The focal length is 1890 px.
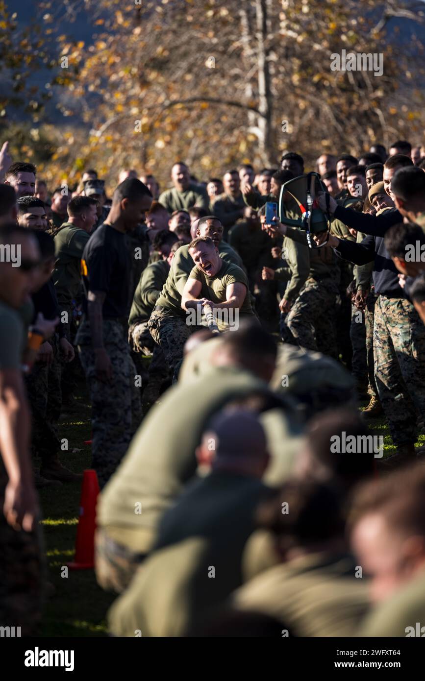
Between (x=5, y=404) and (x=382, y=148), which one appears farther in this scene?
(x=382, y=148)

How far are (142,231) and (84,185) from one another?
8.19ft

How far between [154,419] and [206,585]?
164 centimetres

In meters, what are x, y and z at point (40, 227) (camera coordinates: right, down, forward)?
(-1.44, -0.94, 15.84)

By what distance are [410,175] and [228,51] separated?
2739cm

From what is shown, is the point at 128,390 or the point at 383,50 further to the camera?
the point at 383,50

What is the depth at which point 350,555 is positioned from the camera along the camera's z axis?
6.55 m

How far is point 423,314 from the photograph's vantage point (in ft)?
38.7

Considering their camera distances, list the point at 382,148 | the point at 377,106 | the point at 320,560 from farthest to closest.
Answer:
the point at 377,106 > the point at 382,148 > the point at 320,560

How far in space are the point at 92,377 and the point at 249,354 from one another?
3.84 meters

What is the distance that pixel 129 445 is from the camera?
515 inches

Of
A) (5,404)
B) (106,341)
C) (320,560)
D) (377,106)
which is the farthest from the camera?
(377,106)

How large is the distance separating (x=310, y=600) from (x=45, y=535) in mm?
7128

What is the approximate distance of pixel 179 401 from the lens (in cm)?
814

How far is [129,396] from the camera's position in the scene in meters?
13.0

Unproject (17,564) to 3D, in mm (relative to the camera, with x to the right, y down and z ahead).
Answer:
(-872, 1005, 8484)

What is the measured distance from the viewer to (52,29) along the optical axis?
37687mm

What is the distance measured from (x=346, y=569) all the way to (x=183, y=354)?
35.6ft

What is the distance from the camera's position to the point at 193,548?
669 cm

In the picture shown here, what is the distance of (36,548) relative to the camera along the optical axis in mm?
8562

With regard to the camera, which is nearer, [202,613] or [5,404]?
[202,613]

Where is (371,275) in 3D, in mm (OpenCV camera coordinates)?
(1562, -641, 18562)

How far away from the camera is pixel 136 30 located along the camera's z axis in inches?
1537
